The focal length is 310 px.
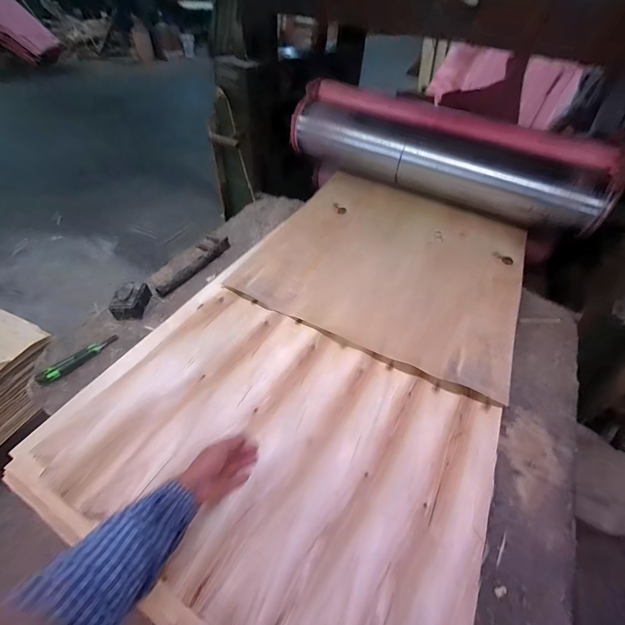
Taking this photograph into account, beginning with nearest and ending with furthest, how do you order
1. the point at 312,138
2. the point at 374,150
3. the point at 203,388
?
the point at 203,388 → the point at 374,150 → the point at 312,138

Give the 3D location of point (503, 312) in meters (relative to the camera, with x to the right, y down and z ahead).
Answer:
(0.529, 0.001, 0.865)

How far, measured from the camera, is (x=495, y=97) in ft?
4.732

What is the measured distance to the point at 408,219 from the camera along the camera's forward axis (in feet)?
3.968

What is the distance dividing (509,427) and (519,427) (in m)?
0.020

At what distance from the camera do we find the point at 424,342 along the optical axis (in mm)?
828

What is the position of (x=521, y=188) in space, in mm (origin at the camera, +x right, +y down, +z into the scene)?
(693, -412, 1034)

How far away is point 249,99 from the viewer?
1175 millimetres

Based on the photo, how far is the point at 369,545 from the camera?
530mm

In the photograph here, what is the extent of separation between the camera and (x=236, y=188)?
4.671ft

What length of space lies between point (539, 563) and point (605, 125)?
196.6cm

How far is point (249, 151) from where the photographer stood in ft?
4.296

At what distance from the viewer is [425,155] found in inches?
43.88

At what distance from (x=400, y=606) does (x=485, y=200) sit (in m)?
1.168

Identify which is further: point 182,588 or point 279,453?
point 279,453

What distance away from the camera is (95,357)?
804 mm

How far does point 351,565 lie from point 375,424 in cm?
25.7

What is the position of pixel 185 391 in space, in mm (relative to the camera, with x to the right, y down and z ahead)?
(-285, 178, 700)

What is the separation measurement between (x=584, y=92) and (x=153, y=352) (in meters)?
2.397

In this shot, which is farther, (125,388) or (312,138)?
(312,138)

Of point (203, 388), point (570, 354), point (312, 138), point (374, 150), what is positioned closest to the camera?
point (203, 388)

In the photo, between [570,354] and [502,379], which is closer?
[502,379]

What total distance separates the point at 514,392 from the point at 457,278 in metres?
0.363
